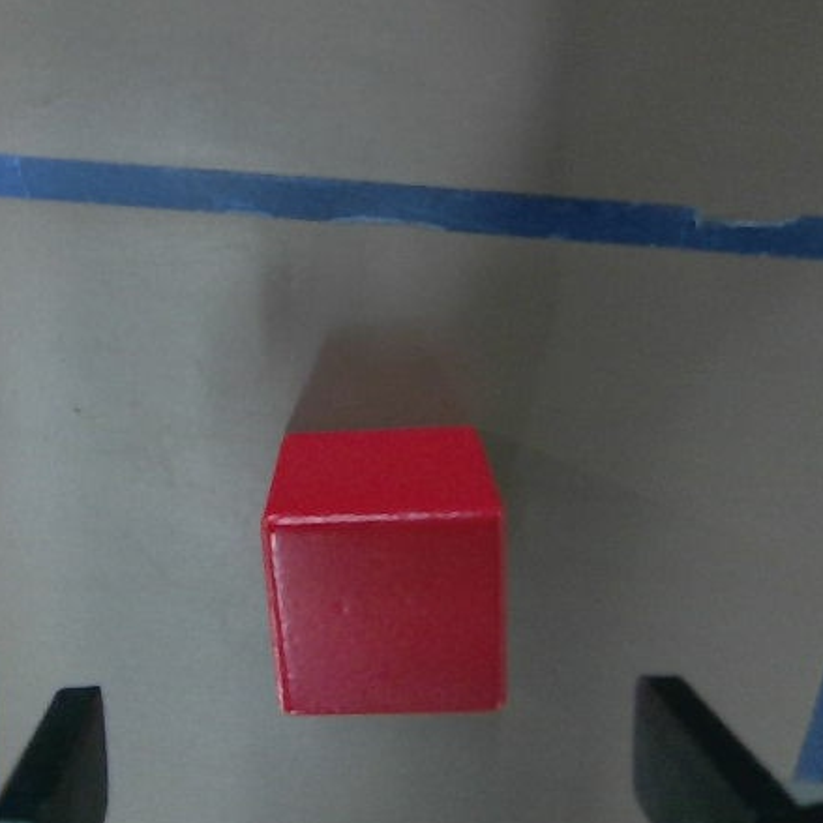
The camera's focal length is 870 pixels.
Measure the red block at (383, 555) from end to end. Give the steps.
Actual size: about 6.5 cm
Edges: (380, 431), (387, 710)
Size in the image = sqrt((387 - 380)^2 + (710 - 431)^2) = 279 px
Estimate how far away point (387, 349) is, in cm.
21.4
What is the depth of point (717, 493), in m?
0.220
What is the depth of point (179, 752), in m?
0.257
